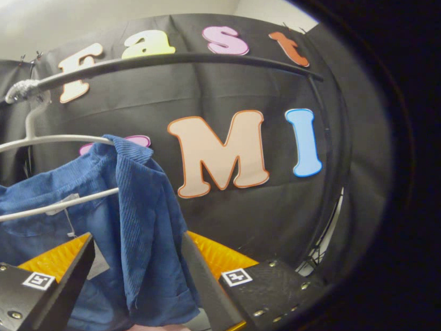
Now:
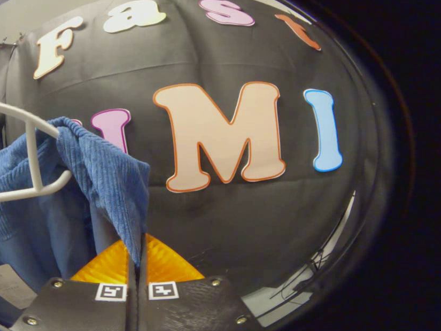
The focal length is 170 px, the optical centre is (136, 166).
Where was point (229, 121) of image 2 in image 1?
[223, 143]
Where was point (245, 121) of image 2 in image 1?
[235, 142]
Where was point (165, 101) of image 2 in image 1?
[176, 130]
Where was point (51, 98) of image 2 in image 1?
[80, 122]
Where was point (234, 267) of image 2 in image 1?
hidden
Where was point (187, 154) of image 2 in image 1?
[192, 169]
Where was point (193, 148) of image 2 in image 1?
[197, 165]
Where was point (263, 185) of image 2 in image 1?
[252, 190]
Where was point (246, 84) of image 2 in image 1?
[236, 113]
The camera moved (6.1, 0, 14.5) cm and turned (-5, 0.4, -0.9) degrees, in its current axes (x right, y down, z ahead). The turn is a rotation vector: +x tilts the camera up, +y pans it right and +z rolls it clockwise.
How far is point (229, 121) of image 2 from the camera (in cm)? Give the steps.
In image 1: (223, 143)
Lens distortion: too large to triangulate
Depth by eye ≈ 36.1 cm
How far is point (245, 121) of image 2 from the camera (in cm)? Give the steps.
In image 1: (235, 142)
Lens distortion: too large to triangulate
Depth by eye ≈ 34.8 cm
